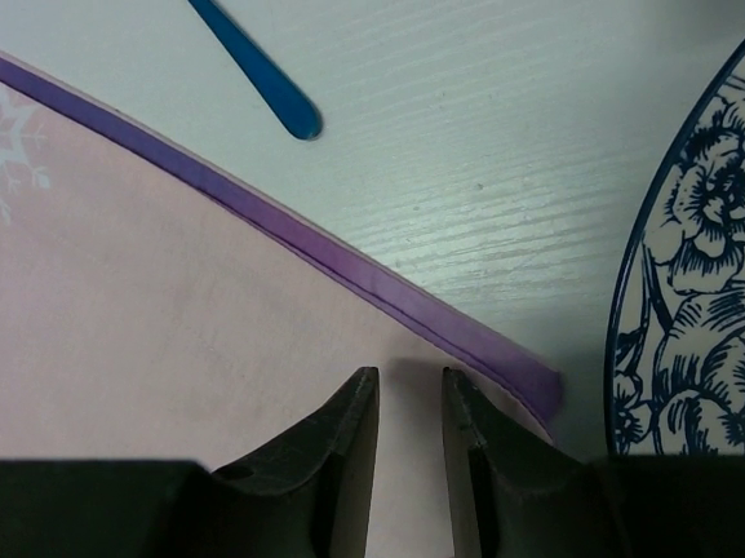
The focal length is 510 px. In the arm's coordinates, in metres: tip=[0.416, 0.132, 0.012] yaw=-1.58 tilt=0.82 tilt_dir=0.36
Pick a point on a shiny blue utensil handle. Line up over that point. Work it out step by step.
Shiny blue utensil handle: pixel (276, 89)
Spot straight below the gripper: (415, 375)
Offset right in the image ≈ -0.046 m
Offset up in the image ≈ 0.089 m
Image right, in the arm's axes = (cos(yaw), sin(yaw)) = (cos(-1.58), sin(-1.58)) = (-0.009, -1.000)
Image up, in the arm's axes = (-sin(yaw), cos(yaw)) = (1.000, -0.009)
Move = offset right · image right + offset up · image up = -0.046 · (-0.009, -1.000) + 0.089 · (1.000, -0.009) = (0.089, 0.045) m
Goal = tip + move = (0.416, 0.132) + (0.089, 0.045) = (0.505, 0.177) m
Length of the move = √(0.089² + 0.045²) = 0.100 m
Lined up already (within 0.02 m)? 0.100 ≥ 0.02, so no
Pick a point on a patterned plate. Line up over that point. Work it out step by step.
Patterned plate: pixel (715, 361)
Spot straight below the gripper: (415, 375)
Offset right in the image ≈ 0.077 m
Offset up in the image ≈ 0.011 m
Image right, in the arm's axes = (cos(yaw), sin(yaw)) = (cos(-1.58), sin(-1.58)) = (-0.009, -1.000)
Image up, in the arm's axes = (-sin(yaw), cos(yaw)) = (1.000, -0.009)
Move = offset right · image right + offset up · image up = 0.077 · (-0.009, -1.000) + 0.011 · (1.000, -0.009) = (0.010, -0.077) m
Goal = tip + move = (0.416, 0.132) + (0.010, -0.077) = (0.426, 0.055) m
Length of the move = √(0.010² + (-0.077)²) = 0.078 m
Lined up already (within 0.02 m)? 0.078 ≥ 0.02, so no
